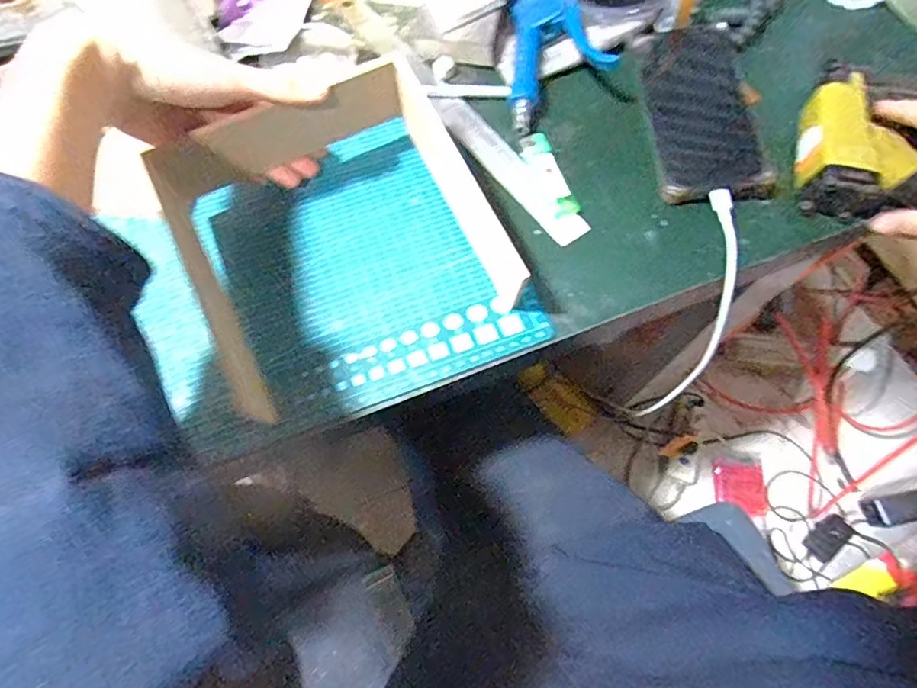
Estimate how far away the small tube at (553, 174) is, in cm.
41.0
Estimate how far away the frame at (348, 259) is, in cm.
35.5
